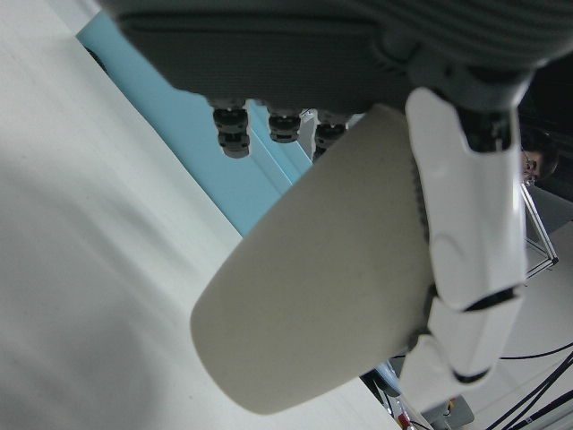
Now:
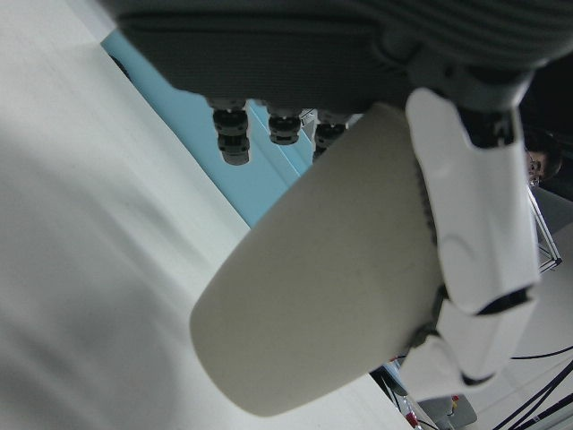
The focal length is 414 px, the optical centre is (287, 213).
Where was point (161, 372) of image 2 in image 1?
[111, 379]
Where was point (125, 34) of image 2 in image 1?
on the gripper
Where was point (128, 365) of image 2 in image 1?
[70, 373]
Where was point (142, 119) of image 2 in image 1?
[118, 114]
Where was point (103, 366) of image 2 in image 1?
[39, 374]
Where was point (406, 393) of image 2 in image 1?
[398, 394]
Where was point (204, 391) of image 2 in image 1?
[162, 398]
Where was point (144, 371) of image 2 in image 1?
[90, 378]
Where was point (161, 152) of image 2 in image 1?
[136, 148]
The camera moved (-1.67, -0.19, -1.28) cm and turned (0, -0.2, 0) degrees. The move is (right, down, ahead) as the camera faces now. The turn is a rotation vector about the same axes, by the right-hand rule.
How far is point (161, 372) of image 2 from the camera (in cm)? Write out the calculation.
Match in image 1: (111, 379)
Lens distortion: small
Corrected for the turn = (111, 379) rotated by (0, 0.2, 0) degrees = (113, 379)
Parallax in x = 113 - 161 = -48 px
Pixels from centre = 113 - 287 = -174 px
Depth = (focal length * move right - pixels from centre * move ahead) / parallax = (414 * (-1.67) - (-174) * (-1.28)) / (-48) = (-691.38 - 222.72) / (-48) = -914.1 / (-48) = 19.0 cm
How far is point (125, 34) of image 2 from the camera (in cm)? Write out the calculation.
Match in image 1: it moves with the camera, so can't triangulate
Estimated depth ~ 8.1 cm
